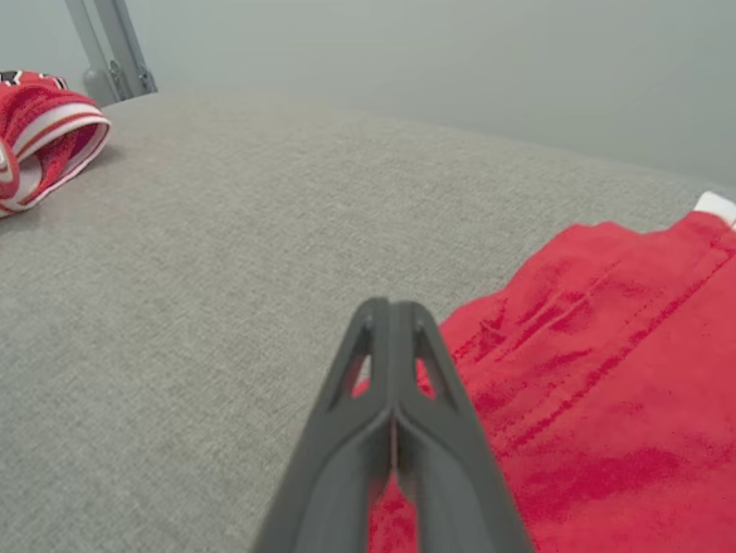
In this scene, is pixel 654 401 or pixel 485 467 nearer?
pixel 485 467

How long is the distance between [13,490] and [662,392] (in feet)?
0.64

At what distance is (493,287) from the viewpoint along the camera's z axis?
24.1cm

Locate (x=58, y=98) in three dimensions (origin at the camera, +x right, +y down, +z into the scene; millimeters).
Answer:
(-187, -107, 374)

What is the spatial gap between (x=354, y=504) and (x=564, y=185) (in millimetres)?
269

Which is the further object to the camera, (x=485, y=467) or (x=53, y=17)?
(x=53, y=17)

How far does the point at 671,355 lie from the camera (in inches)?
5.90

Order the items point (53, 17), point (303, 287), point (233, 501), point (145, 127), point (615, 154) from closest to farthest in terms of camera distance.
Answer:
point (233, 501)
point (303, 287)
point (145, 127)
point (615, 154)
point (53, 17)

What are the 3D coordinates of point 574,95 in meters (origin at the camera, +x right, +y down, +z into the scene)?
(0.204, -0.179, 0.613)

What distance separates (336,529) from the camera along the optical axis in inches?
2.57

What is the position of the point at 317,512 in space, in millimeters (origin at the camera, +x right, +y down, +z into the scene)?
(-5, 25, 66)

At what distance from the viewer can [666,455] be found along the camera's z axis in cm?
13.8

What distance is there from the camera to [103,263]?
29.5cm

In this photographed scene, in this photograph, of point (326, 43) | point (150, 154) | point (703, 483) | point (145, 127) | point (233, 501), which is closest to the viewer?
point (703, 483)

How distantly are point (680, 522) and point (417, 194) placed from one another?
0.677ft

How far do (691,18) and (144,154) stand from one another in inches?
17.67

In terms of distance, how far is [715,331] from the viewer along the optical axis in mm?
154

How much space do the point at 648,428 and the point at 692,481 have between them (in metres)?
0.01

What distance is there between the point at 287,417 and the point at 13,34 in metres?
0.99

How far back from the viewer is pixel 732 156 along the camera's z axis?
0.55 m

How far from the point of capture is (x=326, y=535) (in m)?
0.06

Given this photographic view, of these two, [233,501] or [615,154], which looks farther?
[615,154]

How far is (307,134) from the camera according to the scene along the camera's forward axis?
0.40 metres
